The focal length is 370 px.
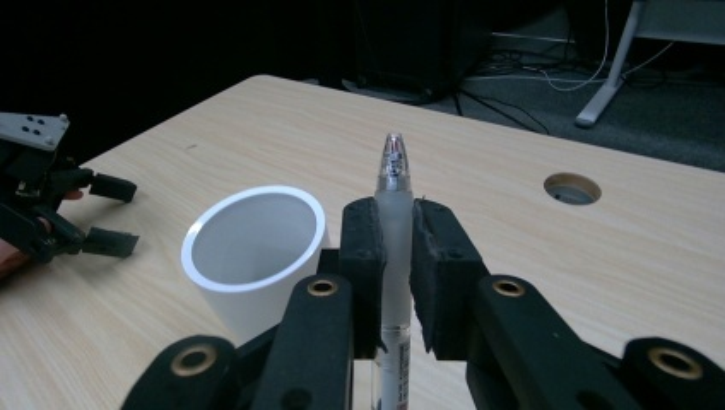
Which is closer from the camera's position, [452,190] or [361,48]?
[452,190]

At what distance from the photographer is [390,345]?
9.5 centimetres

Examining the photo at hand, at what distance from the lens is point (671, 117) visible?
152.3cm

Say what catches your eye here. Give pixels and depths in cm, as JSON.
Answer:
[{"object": "pen", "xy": [394, 240], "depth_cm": 9.3}, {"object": "cup", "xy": [255, 257], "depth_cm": 27.2}]

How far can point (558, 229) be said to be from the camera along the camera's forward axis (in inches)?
12.59

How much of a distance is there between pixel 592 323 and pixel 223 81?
139.3cm

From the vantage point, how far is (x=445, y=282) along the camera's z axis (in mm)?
74

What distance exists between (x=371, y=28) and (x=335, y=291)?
71.83 inches

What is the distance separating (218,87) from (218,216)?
1.260m

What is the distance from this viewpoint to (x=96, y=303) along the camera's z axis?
315 mm

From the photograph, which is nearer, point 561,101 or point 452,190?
point 452,190

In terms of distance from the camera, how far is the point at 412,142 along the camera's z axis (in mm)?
447

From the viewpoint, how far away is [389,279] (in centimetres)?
9.4

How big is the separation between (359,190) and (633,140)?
150.2 cm

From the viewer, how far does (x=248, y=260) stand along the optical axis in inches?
10.57

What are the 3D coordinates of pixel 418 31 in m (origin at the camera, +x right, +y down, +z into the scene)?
(0.245, -0.756, 1.618)

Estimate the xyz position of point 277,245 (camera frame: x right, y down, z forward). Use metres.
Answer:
(-0.062, 0.030, 0.276)

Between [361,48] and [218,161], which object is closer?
[218,161]
